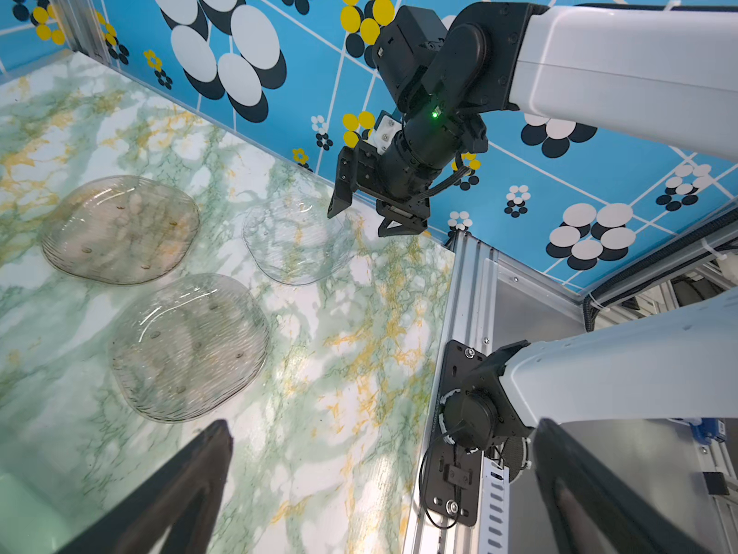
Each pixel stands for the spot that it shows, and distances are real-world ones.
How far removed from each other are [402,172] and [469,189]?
0.268 metres

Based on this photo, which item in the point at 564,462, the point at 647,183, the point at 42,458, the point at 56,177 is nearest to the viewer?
the point at 564,462

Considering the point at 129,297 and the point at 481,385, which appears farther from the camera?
the point at 129,297

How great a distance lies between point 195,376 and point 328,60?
1.420ft

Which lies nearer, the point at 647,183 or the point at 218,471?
the point at 218,471

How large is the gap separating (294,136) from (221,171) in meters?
0.146

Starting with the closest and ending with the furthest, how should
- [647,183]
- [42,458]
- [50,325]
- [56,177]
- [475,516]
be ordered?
[42,458] → [50,325] → [475,516] → [56,177] → [647,183]

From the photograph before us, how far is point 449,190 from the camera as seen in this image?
1.784ft

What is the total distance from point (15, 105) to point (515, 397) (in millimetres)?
711

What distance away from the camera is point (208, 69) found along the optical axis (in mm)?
516

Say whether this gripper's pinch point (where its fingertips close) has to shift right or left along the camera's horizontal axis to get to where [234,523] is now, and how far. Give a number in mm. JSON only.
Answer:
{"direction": "left", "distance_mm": 130}

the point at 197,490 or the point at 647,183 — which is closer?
the point at 197,490

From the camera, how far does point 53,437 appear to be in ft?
0.970

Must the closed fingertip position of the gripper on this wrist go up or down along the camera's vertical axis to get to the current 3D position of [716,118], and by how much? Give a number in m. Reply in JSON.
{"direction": "up", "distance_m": 0.112}

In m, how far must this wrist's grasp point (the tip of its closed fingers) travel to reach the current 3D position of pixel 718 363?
0.191

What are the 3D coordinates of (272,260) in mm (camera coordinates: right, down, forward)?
(-137, -24, 447)

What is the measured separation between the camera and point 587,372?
0.219 metres

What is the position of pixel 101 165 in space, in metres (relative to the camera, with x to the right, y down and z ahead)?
(-0.368, -0.144, 0.428)

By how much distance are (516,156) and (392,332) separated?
31.5cm

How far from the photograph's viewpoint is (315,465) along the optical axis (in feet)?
1.154

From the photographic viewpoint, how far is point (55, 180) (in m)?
0.399

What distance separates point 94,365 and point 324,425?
0.806 feet

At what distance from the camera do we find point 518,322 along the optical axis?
54.8 cm

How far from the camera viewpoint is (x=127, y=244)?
1.286ft

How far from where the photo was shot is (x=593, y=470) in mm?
73

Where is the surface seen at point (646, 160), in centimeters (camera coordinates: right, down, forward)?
(38.9, -15.2, 41.6)

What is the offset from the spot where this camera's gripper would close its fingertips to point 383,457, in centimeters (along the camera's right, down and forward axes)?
(1.5, 15.4, 28.1)
